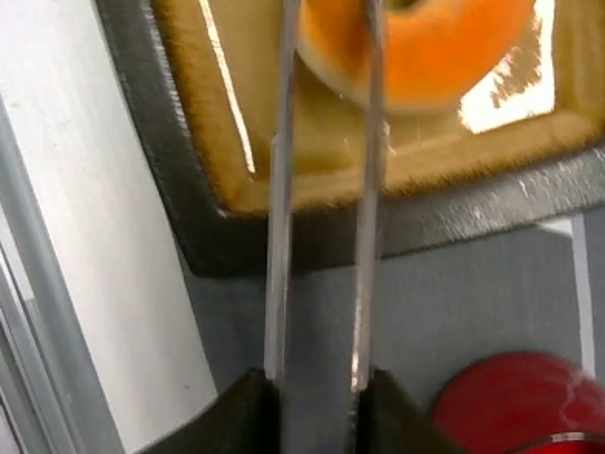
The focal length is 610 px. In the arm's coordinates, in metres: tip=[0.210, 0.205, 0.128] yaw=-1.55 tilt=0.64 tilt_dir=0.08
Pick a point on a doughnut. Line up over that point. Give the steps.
Doughnut: pixel (445, 42)
Where the gripper would land: (341, 288)
Gap right in the image ≈ 0.033 m
Gap up in the image ≈ 0.086 m
Image right, in the arm's axes = (cos(yaw), sin(yaw)) = (cos(-1.55), sin(-1.55)) = (0.021, -1.000)
Image up, in the arm's axes = (-sin(yaw), cos(yaw)) = (1.000, 0.021)
Move = gap right * image right + gap up * image up = 0.033 * (0.021, -1.000) + 0.086 * (1.000, 0.021) = (0.087, -0.031) m
Target = tip + move = (0.210, 0.205) + (0.087, -0.031) = (0.297, 0.174) m
Distance to move = sqrt(0.087^2 + (-0.031)^2) = 0.092 m
Lined up before moving (within 0.02 m)? 0.092 >= 0.02, so no
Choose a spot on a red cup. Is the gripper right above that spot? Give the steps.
Red cup: pixel (537, 420)
Where the gripper would land: (341, 288)
Gap right in the image ≈ 0.067 m
Gap up in the image ≈ -0.029 m
Image right, in the arm's axes = (cos(yaw), sin(yaw)) = (cos(-1.55), sin(-1.55)) = (0.021, -1.000)
Image up, in the arm's axes = (-sin(yaw), cos(yaw)) = (1.000, 0.021)
Move = gap right * image right + gap up * image up = 0.067 * (0.021, -1.000) + (-0.029) * (1.000, 0.021) = (-0.028, -0.068) m
Target = tip + move = (0.210, 0.205) + (-0.028, -0.068) = (0.182, 0.137) m
Distance to move = sqrt((-0.028)^2 + (-0.068)^2) = 0.074 m
Lined up (within 0.02 m)? 0.074 >= 0.02, so no
